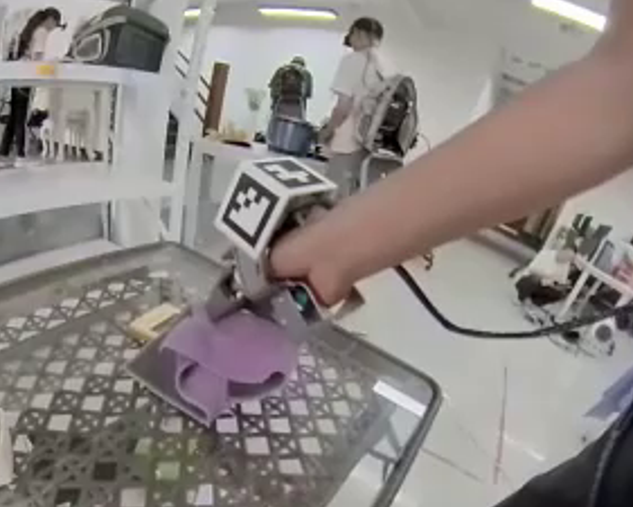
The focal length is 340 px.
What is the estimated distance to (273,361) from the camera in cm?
34.0

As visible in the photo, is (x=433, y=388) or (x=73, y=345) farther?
(x=433, y=388)

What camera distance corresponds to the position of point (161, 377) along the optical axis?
341 mm

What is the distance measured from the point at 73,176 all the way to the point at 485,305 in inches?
126.88

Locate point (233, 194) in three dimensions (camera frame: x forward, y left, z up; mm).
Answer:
(316, 75, 55)

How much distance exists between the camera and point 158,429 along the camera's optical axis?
11.32 inches

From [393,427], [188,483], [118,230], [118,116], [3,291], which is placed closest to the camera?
[188,483]

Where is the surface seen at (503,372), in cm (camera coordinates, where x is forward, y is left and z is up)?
(192.4, -122.0, -69.8)

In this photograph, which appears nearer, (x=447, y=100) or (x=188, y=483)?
(x=188, y=483)

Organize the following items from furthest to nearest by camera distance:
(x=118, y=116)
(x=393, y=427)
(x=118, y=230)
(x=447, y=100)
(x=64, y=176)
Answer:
(x=447, y=100)
(x=118, y=230)
(x=118, y=116)
(x=64, y=176)
(x=393, y=427)

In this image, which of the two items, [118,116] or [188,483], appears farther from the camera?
[118,116]

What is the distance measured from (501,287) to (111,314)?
4172 mm

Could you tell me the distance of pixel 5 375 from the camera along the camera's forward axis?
0.960 ft

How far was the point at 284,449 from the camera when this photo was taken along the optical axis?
0.302 m

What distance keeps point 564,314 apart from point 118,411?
3.766 m

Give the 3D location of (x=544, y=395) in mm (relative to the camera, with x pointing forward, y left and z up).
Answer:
(1803, -1488, -810)

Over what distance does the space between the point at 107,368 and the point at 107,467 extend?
0.476 ft

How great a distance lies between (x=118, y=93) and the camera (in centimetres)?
158.2

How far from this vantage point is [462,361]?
193.4cm

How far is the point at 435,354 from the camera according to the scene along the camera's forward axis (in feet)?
6.333

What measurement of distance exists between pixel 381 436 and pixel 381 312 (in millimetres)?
1987

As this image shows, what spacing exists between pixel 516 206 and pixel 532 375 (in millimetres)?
2383

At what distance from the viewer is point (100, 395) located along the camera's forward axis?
1.008 feet
